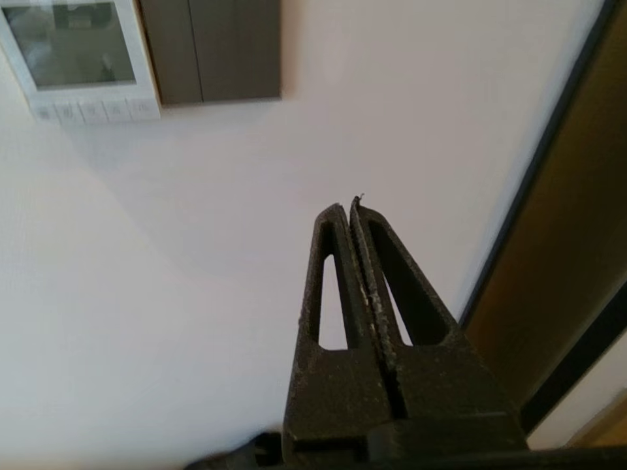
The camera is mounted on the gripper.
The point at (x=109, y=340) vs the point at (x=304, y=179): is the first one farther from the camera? Yes.
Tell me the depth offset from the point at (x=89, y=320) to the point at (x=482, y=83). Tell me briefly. -90 mm, approximately.
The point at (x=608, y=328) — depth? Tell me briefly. About 667 mm.
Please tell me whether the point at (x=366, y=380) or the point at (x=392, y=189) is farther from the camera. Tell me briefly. The point at (x=392, y=189) is the more distant one.
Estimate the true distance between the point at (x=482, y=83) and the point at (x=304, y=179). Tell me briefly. 162 mm
